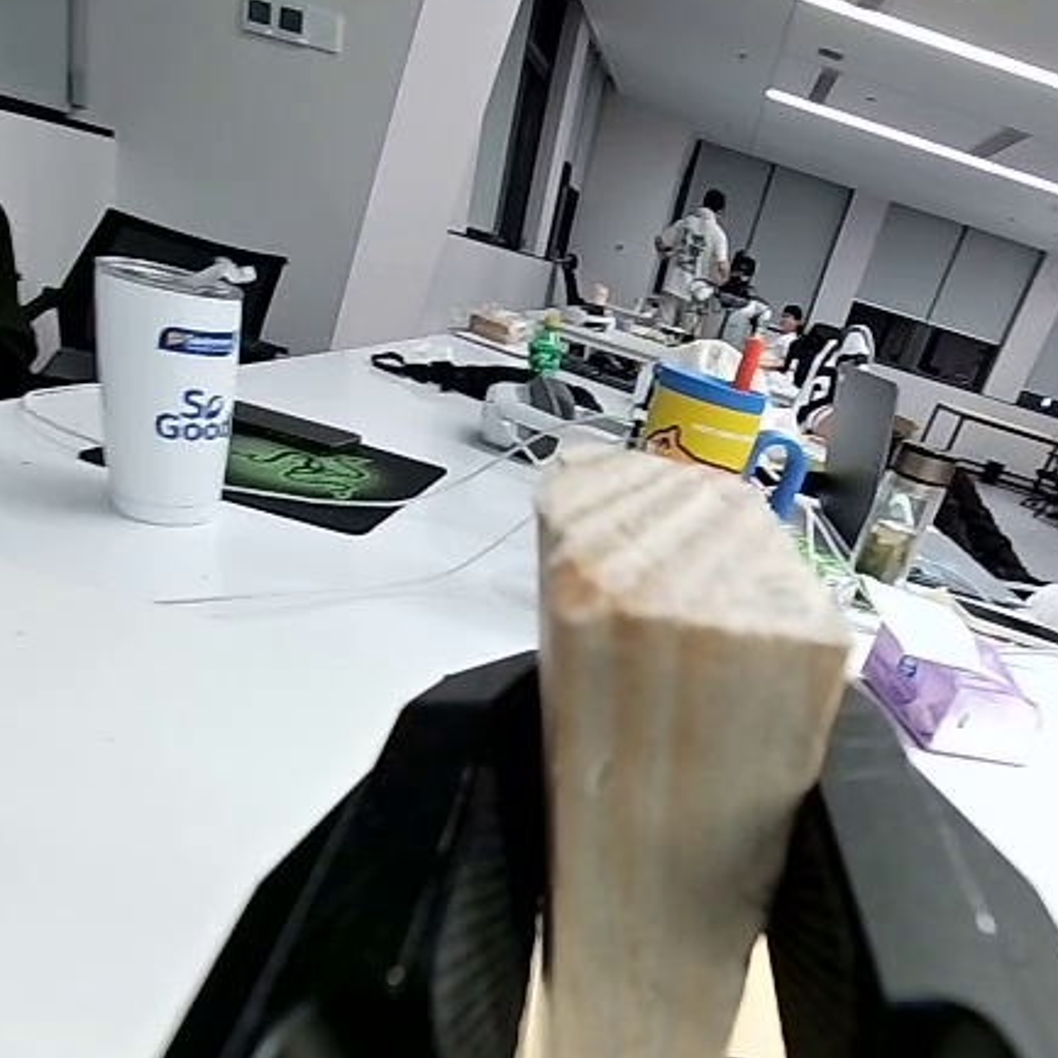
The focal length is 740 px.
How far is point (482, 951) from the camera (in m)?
0.061
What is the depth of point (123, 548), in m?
0.498
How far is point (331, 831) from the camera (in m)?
0.062
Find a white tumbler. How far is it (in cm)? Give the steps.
Location: (169, 326)
Opposite edges: (168, 267), (168, 524)
Size in pixels = 524 − 267 = 257 px
Physical size ≈ 17.4 cm
Depth = focal length × physical size / size in pixels = 740 × 17.4 / 257 = 50.1 cm
